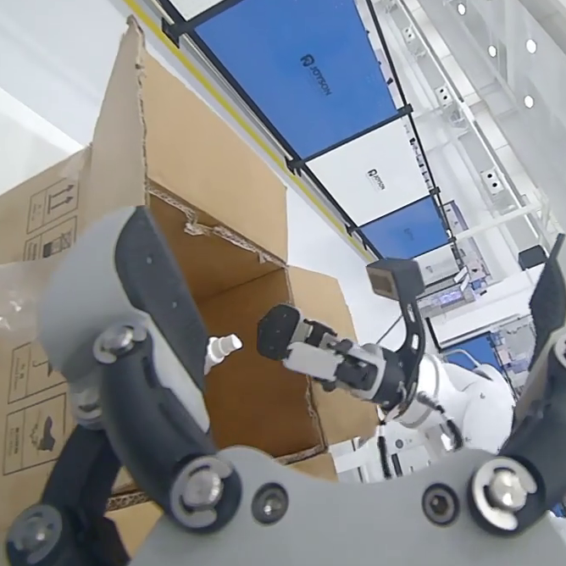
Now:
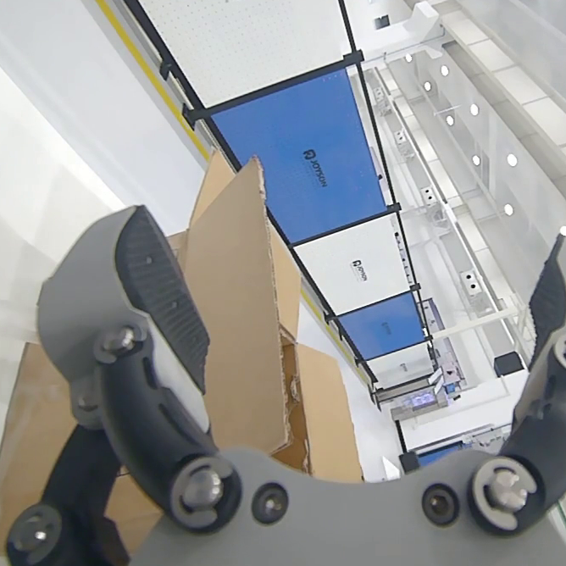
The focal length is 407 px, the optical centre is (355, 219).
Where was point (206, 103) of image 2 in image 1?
[186, 15]
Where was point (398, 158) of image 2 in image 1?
[408, 58]
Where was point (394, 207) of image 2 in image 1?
[405, 109]
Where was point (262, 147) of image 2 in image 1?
[256, 57]
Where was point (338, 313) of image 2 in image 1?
[359, 224]
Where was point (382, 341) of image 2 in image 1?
[406, 247]
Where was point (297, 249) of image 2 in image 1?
[310, 164]
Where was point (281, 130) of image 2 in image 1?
[273, 38]
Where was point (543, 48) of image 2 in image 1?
out of view
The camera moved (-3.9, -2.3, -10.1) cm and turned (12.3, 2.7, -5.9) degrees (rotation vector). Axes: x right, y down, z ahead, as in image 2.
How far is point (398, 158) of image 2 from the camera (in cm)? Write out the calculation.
Same point in image 1: (408, 58)
Lens distortion: small
Corrected for the turn = (408, 58) rotated by (-12.3, -2.7, 5.9) degrees = (397, 158)
Parallax in x = 397 - 398 = -1 px, too small to triangulate
Depth by eye ≈ 751.3 cm
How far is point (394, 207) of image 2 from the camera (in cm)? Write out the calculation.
Same point in image 1: (405, 109)
Lens distortion: small
Corrected for the turn = (405, 109) rotated by (-12.3, -2.7, 5.9) degrees = (391, 204)
Parallax in x = 391 - 394 = -3 px, too small to triangulate
Depth by eye ≈ 361.6 cm
